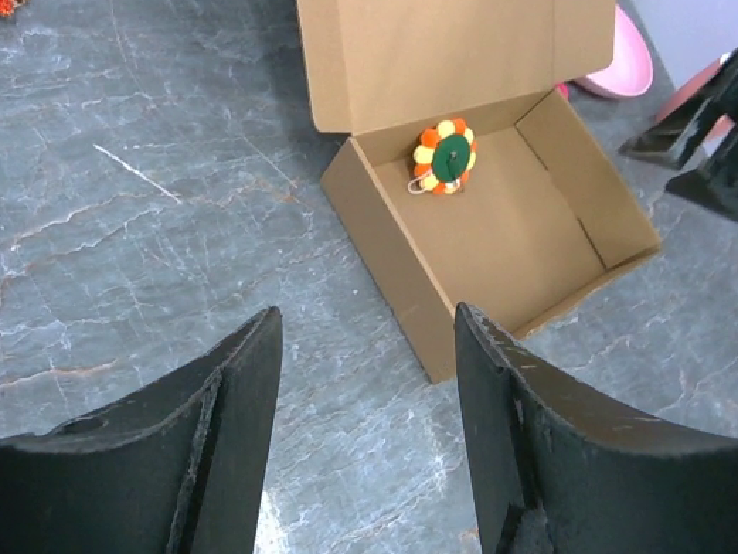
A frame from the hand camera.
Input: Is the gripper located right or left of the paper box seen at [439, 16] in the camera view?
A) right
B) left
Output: B) left
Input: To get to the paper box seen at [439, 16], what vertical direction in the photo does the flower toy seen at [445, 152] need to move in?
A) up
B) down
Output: A) up
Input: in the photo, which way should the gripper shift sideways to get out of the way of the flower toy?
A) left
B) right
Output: A) left
